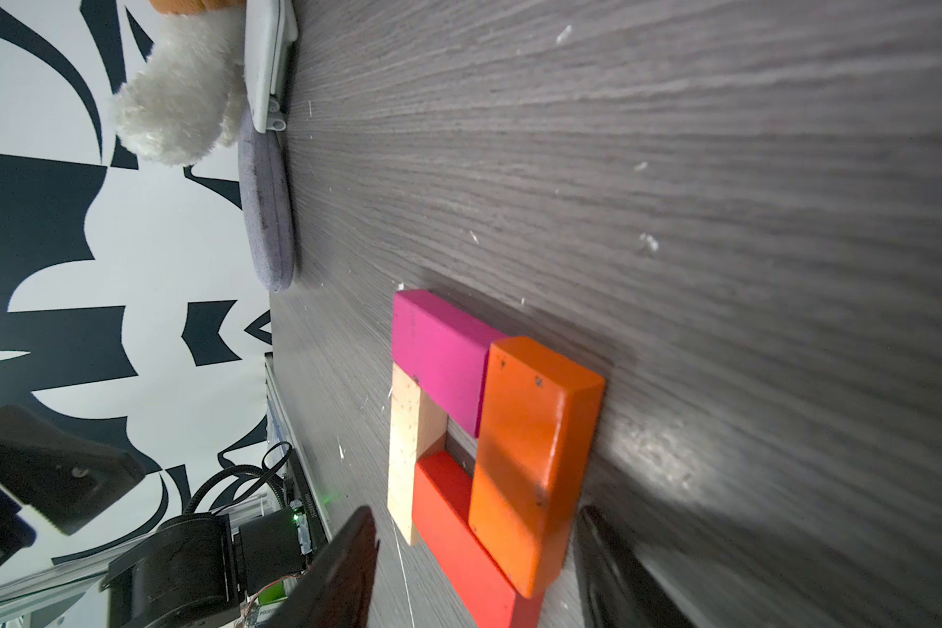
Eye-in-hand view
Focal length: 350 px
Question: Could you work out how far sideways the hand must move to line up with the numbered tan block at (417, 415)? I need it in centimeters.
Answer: left by 2.6

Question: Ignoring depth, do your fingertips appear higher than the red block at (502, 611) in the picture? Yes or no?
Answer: Yes

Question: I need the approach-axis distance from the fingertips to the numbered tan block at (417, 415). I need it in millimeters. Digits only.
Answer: 46

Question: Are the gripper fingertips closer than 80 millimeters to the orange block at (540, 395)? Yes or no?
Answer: Yes

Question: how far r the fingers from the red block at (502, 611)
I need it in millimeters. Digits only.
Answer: 32

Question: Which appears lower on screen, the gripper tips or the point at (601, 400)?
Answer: The gripper tips

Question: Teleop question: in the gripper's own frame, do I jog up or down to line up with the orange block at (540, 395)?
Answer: up

